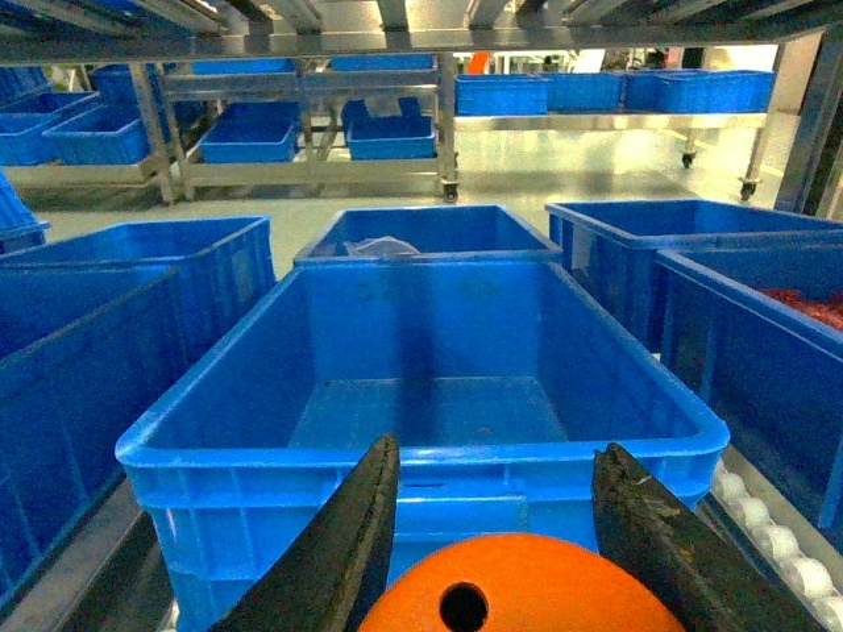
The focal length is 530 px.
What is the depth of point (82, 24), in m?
0.795
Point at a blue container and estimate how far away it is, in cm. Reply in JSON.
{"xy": [92, 345], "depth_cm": 49.1}
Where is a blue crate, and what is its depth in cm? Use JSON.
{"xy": [502, 375], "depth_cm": 70.6}
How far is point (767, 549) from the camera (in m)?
0.437
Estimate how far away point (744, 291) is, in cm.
50.9
